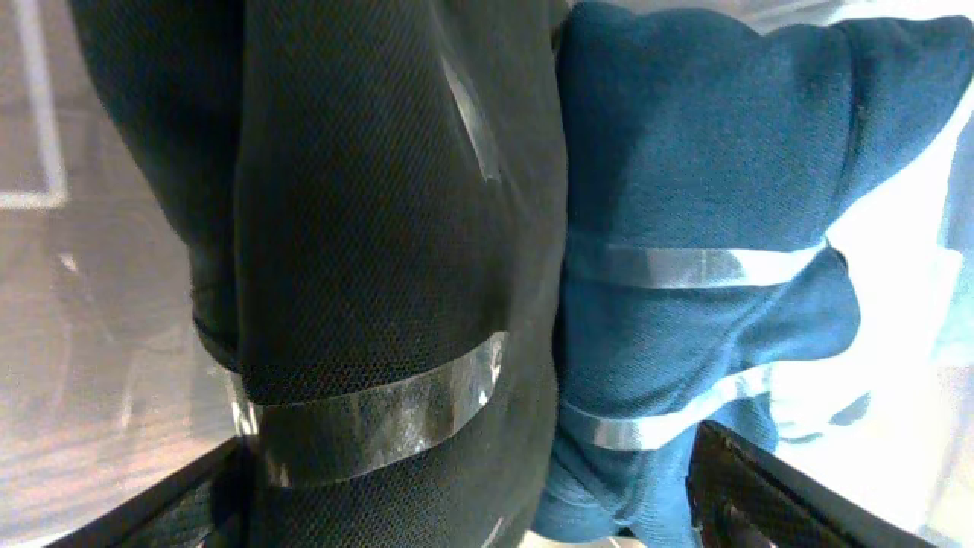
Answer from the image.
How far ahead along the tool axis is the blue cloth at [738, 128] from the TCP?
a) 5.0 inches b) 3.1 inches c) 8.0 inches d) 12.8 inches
b
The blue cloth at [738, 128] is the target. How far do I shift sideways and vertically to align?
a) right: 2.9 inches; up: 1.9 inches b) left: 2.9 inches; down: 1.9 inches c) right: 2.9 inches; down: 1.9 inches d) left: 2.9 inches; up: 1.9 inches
a
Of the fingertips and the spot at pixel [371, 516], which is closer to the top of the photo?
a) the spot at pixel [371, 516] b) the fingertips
b
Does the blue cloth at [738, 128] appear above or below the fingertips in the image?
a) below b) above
b
